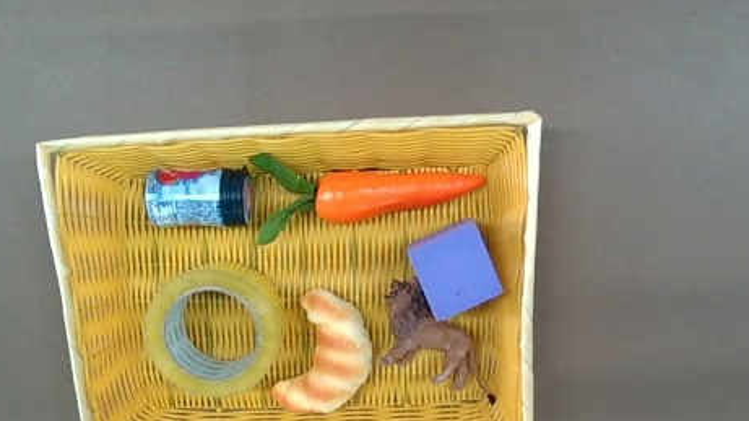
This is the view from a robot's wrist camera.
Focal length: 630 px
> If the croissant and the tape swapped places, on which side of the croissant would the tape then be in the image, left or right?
right
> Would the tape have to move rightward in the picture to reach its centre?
yes
